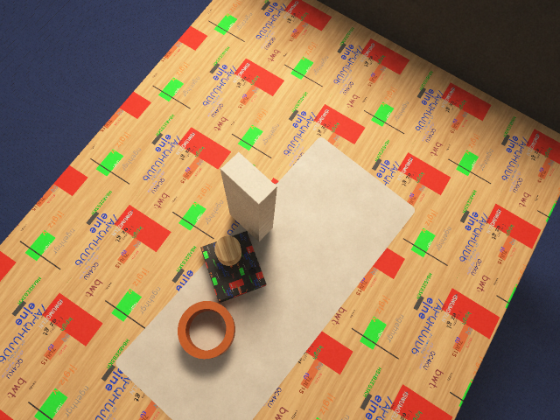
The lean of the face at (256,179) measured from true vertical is 90°.
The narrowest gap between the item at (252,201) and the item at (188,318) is 6.0 in.
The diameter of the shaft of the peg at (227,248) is 2.0 in.
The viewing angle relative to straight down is 18°.
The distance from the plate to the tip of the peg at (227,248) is 1.9 in.
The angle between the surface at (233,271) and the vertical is 90°.
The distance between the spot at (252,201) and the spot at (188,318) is 11.2 in.
